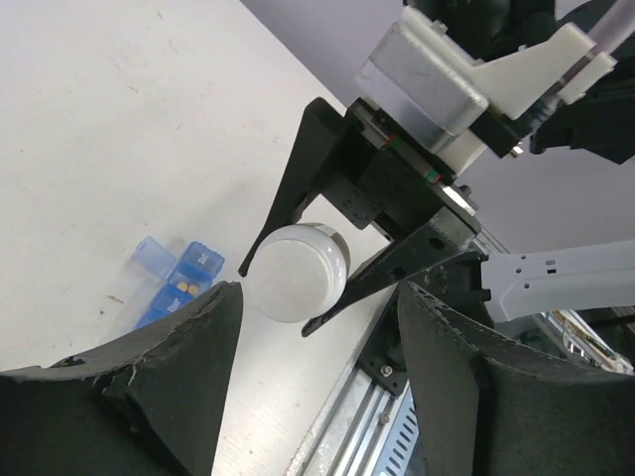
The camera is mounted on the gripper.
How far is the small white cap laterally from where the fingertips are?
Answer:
My estimate is 0.4 in left.
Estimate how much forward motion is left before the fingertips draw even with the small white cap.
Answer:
Close to 0.9 in.
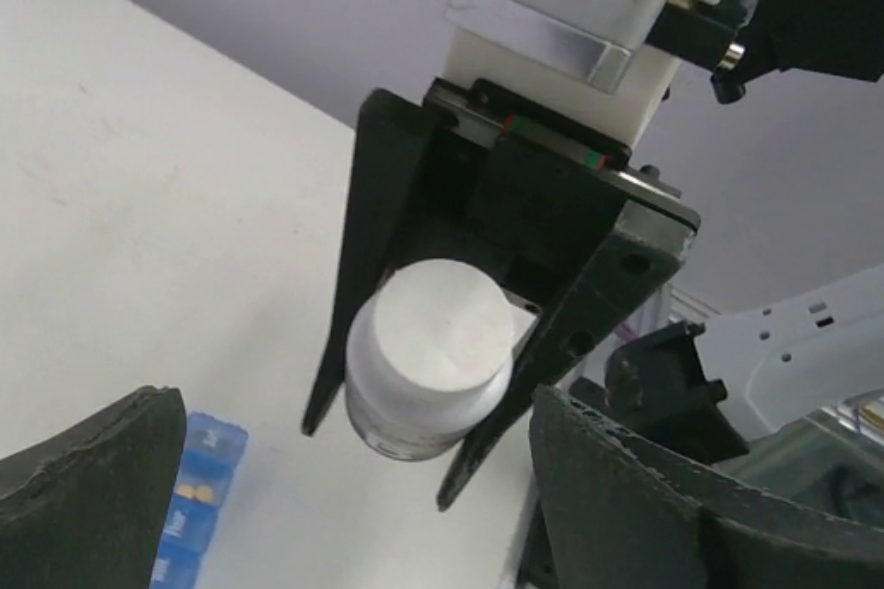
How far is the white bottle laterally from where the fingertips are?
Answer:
My estimate is 0.8 in right.
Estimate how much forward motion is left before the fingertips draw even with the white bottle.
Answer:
Close to 1.2 in.
